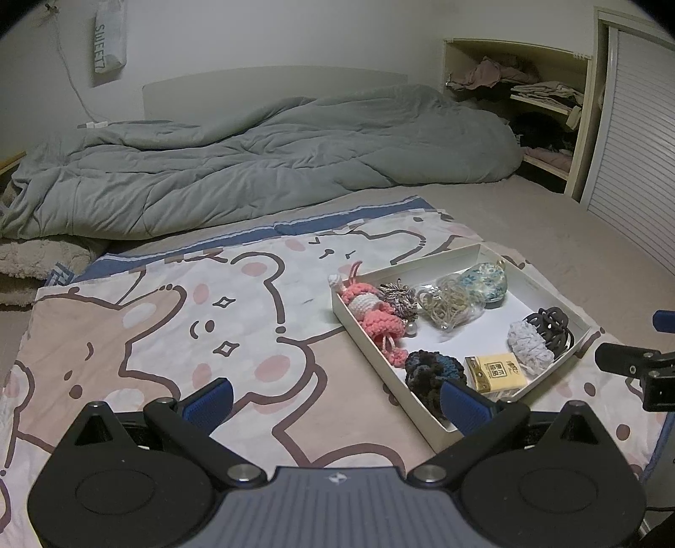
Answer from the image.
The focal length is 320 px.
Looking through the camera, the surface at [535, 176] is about 106.1 centimeters away.
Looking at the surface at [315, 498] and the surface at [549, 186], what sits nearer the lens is the surface at [315, 498].
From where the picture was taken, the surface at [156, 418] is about 7.9 centimeters away.
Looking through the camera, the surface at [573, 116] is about 74.3 centimeters away.
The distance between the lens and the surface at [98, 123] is 68.4 centimeters.
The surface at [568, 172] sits 92.4 centimeters from the camera.
